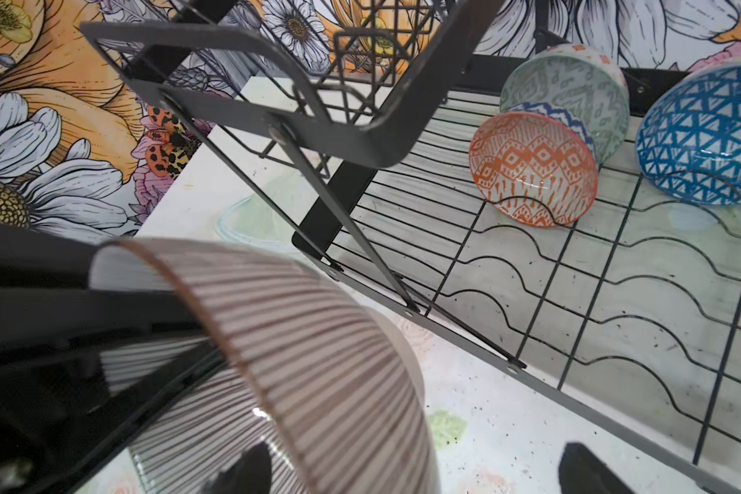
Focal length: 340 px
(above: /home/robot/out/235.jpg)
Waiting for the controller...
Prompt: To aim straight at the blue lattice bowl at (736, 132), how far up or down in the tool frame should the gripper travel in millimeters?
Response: Just 56 mm up.

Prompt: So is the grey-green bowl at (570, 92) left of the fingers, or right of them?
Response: Pretty sure it's right.

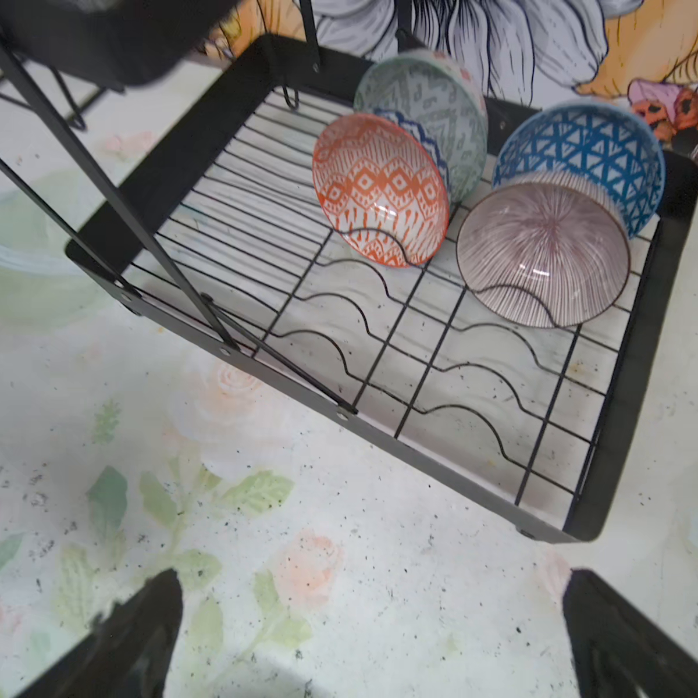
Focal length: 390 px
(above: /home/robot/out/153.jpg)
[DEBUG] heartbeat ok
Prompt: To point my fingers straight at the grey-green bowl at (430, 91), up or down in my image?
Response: Shift up, then it points at the grey-green bowl at (430, 91).

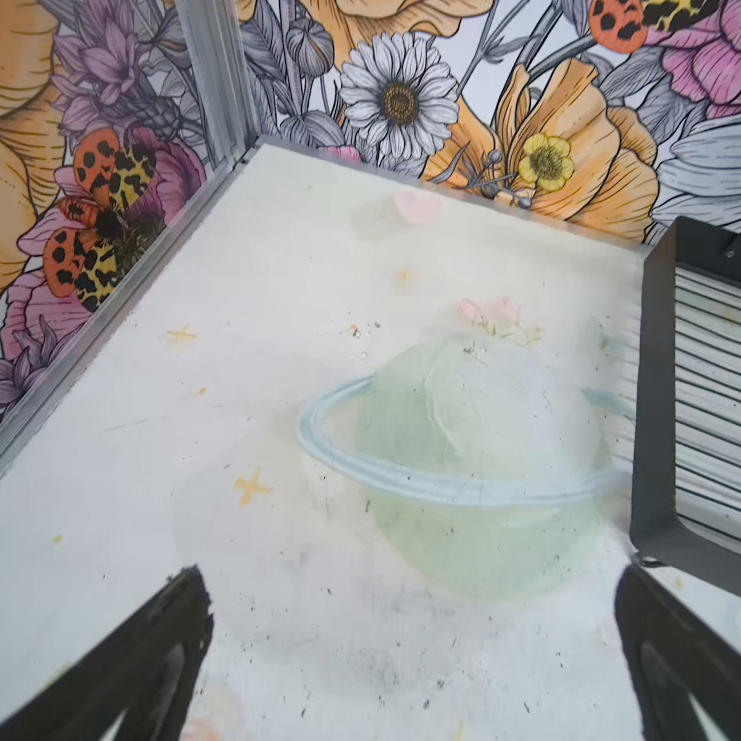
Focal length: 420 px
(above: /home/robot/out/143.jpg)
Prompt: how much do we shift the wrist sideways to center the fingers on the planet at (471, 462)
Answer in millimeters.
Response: My estimate is 45 mm right.

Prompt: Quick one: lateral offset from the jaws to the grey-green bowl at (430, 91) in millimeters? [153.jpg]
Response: Looks like 52 mm right.

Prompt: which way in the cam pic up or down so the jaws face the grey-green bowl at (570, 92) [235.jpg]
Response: Up, in the image.

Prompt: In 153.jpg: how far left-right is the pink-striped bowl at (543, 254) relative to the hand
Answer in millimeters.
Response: It comes to 139 mm right.

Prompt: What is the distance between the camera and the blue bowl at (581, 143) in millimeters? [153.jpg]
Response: It's about 309 mm away.

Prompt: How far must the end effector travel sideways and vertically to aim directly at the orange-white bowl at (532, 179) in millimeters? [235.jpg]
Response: Roughly 124 mm right and 8 mm up.

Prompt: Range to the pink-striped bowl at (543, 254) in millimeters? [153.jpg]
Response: Approximately 310 mm.

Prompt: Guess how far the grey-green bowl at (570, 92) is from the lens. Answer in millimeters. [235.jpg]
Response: Maybe 340 mm.

